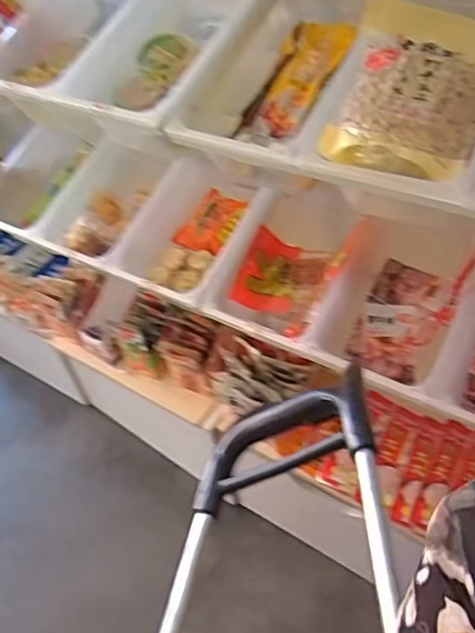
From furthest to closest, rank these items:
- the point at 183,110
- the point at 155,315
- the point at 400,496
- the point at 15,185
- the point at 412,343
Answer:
the point at 15,185 → the point at 155,315 → the point at 400,496 → the point at 412,343 → the point at 183,110

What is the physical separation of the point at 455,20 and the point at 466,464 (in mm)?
674

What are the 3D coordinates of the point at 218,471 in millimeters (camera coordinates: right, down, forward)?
(-17, 160, 637)

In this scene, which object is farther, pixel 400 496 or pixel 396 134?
pixel 400 496

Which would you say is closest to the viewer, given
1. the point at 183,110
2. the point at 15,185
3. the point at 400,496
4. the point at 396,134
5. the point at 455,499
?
the point at 455,499

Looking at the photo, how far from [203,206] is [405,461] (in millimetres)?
591

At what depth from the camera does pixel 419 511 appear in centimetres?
92.4

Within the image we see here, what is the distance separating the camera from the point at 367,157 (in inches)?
23.99

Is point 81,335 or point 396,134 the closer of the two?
point 396,134

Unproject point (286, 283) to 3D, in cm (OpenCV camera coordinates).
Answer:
(8.6, -6.0, 100.9)

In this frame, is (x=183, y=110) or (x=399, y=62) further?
(x=183, y=110)

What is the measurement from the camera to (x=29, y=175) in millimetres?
1324

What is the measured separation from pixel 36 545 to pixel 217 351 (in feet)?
2.091

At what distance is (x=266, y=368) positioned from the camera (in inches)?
41.12

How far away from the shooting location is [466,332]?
30.47 inches

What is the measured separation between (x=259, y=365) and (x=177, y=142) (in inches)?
17.28

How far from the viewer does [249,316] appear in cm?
102.3

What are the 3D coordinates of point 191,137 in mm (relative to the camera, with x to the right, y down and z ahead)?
(-55, -224, 728)

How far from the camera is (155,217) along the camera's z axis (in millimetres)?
1115

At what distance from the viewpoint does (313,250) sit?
1.055 meters

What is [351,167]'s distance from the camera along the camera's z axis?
1.989 ft

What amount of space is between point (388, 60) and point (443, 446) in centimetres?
64.6

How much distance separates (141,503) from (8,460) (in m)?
0.349
